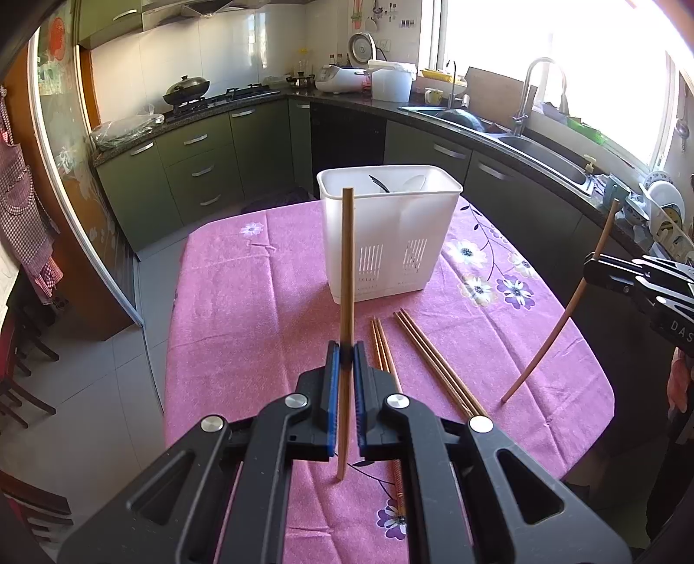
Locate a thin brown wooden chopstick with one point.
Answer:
[347,260]

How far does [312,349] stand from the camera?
0.976 ft

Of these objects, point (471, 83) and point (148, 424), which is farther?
point (471, 83)

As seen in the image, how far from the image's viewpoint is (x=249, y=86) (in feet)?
5.182

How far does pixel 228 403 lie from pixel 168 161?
156.6 cm

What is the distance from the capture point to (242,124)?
53.16 inches

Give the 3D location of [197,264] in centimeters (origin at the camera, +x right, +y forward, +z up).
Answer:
(-24.1, 39.2, 3.3)

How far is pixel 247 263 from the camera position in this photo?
392 millimetres

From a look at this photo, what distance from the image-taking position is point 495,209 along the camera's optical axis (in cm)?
75.0

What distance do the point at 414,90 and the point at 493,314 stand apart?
1.443 meters

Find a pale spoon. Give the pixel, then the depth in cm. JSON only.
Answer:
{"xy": [414, 182], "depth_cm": 28.8}

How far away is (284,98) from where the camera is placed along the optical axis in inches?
54.35

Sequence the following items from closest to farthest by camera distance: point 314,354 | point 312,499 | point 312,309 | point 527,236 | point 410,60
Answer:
point 312,499 < point 314,354 < point 312,309 < point 527,236 < point 410,60

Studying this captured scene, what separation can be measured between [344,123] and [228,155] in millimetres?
792

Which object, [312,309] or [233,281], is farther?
[233,281]

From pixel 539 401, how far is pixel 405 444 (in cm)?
30.0

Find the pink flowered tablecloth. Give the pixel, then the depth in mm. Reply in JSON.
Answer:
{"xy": [243, 295], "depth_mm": 350}

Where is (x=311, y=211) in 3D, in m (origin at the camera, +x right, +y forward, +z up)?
(-0.062, 0.489, 0.137)

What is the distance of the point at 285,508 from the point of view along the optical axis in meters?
0.047

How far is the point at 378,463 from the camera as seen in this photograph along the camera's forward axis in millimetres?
213
